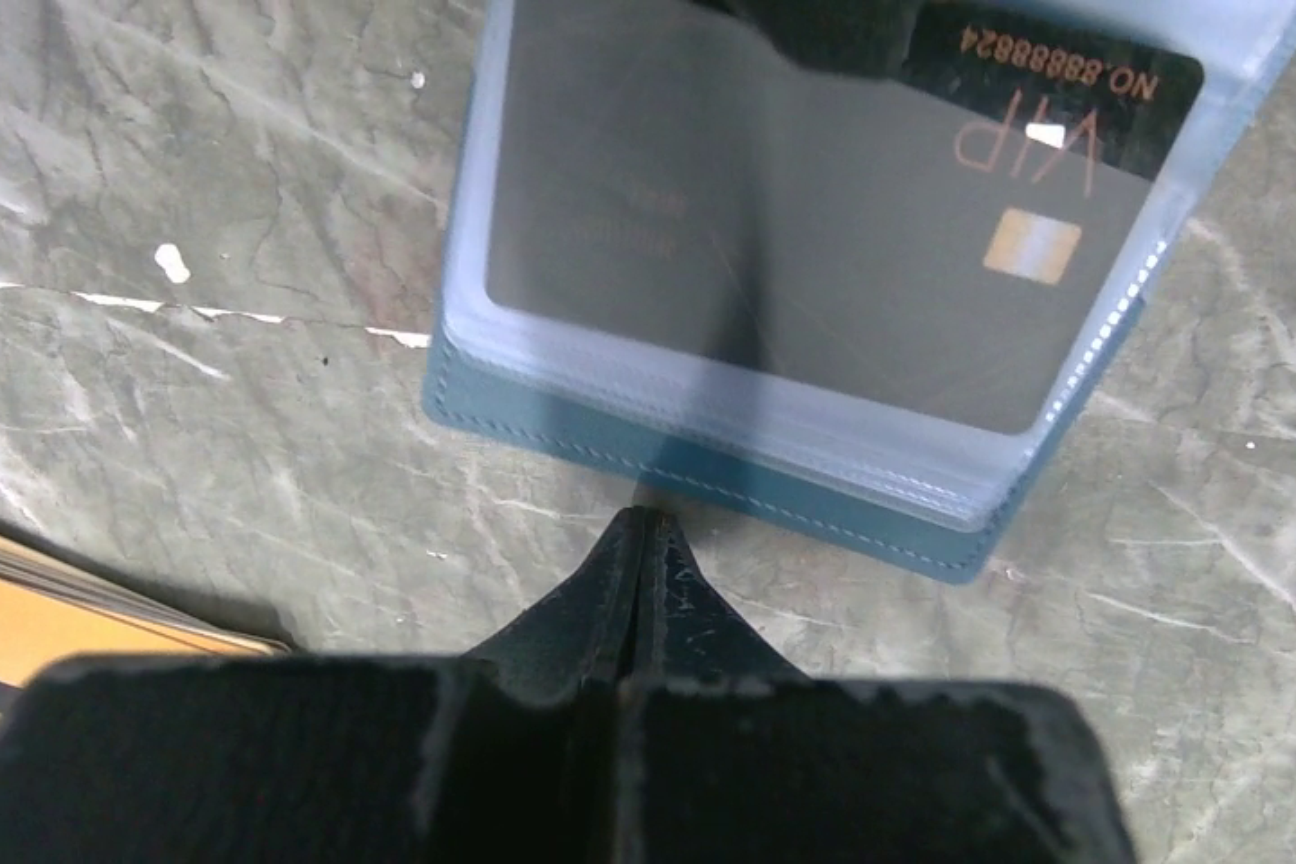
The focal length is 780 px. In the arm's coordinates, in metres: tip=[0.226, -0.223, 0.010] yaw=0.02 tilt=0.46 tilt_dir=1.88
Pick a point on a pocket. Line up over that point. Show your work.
Pocket: at (931, 472)
Spot straight below the gripper: (654, 520)
Error right in the image ~ 0.048 m
Error up in the image ~ 0.019 m
Image right, in the arm's axes = (cos(yaw), sin(yaw)) = (cos(0.02), sin(0.02)) = (1.000, 0.020)
Image up, in the arm's axes = (-sin(yaw), cos(yaw)) = (-0.020, 1.000)
Move = error right * image right + error up * image up = 0.048 * (1.000, 0.020) + 0.019 * (-0.020, 1.000) = (0.048, 0.020) m
Goal = tip + move = (0.226, -0.223) + (0.048, 0.020) = (0.274, -0.203) m
Distance to move = sqrt(0.048**2 + 0.020**2) = 0.052 m
Lined up to begin with (within 0.02 m)? 0.052 >= 0.02, so no
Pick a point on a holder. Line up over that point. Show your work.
Holder: at (717, 472)
Spot straight below the gripper: (654, 520)
Error right in the image ~ 0.013 m
Error up in the image ~ 0.017 m
Image right, in the arm's axes = (cos(yaw), sin(yaw)) = (cos(0.02), sin(0.02)) = (1.000, 0.020)
Image up, in the arm's axes = (-sin(yaw), cos(yaw)) = (-0.020, 1.000)
Move = error right * image right + error up * image up = 0.013 * (1.000, 0.020) + 0.017 * (-0.020, 1.000) = (0.013, 0.017) m
Goal = tip + move = (0.226, -0.223) + (0.013, 0.017) = (0.239, -0.206) m
Distance to move = sqrt(0.013**2 + 0.017**2) = 0.021 m
Lined up to begin with (within 0.02 m)? 0.021 >= 0.02, so no
